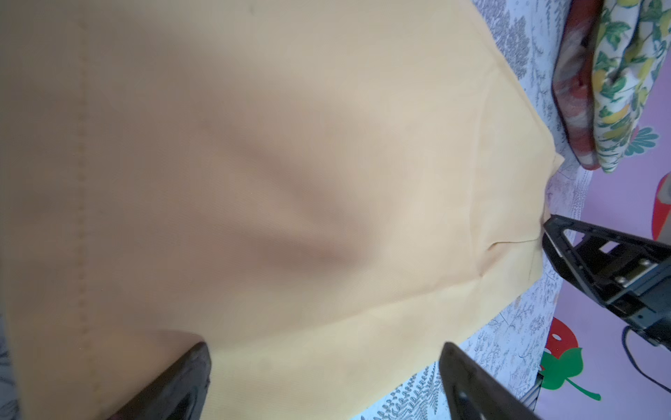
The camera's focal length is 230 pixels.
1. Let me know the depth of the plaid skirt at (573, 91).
250 mm
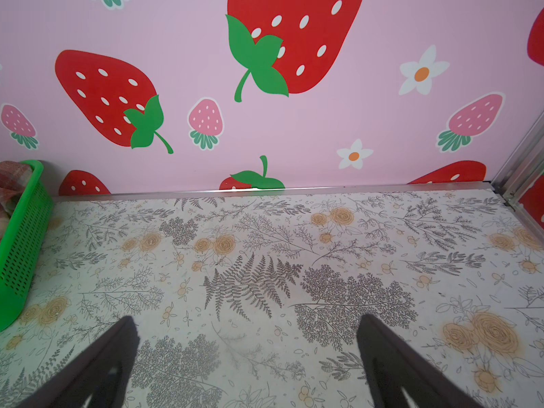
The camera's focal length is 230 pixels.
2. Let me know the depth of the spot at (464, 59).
352 mm
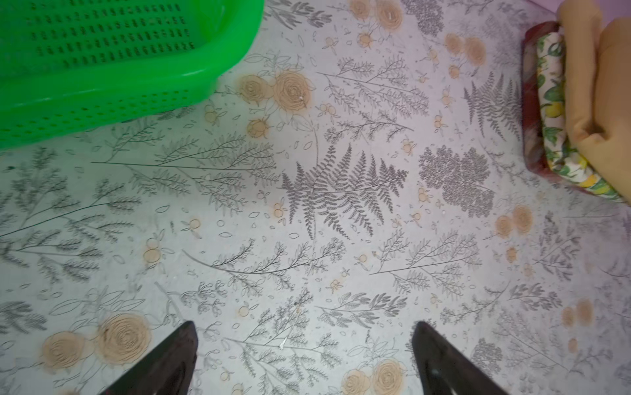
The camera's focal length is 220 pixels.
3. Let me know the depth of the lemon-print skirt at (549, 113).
300 mm
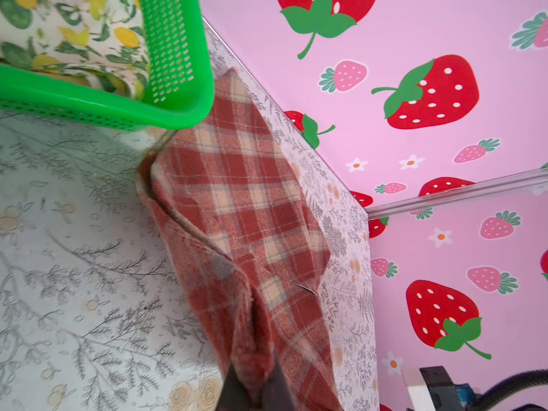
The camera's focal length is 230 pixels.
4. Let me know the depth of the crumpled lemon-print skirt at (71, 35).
202 mm
